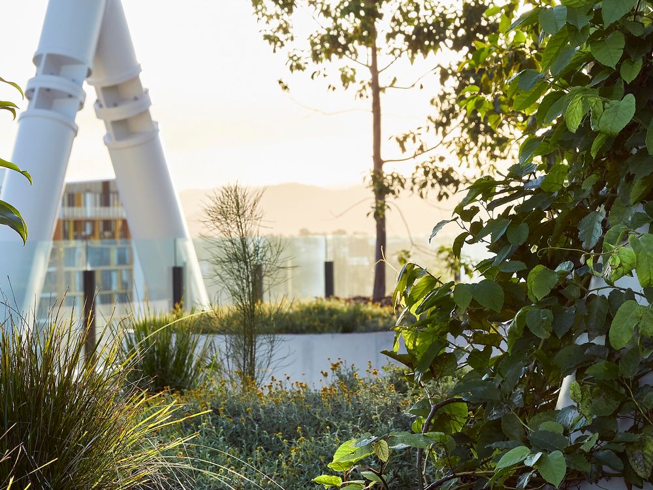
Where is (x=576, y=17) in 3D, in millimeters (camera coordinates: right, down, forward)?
(566, -515, 2118)

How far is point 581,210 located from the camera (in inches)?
94.9

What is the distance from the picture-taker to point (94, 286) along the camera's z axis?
9.05m

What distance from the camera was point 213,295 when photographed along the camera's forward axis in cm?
1239

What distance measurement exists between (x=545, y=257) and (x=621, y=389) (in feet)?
1.49

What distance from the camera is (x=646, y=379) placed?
222cm

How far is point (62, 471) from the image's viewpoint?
3022 millimetres

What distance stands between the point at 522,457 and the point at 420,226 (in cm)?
1283

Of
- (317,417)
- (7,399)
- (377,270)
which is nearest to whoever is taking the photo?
(7,399)

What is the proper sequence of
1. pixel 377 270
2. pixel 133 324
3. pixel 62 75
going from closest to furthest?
pixel 133 324 < pixel 62 75 < pixel 377 270

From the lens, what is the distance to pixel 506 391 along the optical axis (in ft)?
7.94

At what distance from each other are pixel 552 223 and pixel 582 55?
0.50 metres

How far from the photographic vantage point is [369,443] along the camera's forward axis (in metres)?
2.51

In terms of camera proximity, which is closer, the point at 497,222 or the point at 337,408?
the point at 497,222

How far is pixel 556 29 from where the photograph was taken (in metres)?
2.13

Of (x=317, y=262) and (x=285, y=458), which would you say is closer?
(x=285, y=458)

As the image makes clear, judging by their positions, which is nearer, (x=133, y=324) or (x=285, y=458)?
(x=285, y=458)

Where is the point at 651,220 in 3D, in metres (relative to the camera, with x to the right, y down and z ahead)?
(0.71, -0.05, 2.04)

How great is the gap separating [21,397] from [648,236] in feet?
6.77

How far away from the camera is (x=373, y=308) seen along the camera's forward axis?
11483 millimetres

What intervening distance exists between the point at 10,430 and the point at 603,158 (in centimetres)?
196

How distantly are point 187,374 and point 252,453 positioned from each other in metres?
1.84

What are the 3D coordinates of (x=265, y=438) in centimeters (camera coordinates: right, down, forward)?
(-26, 83, 423)
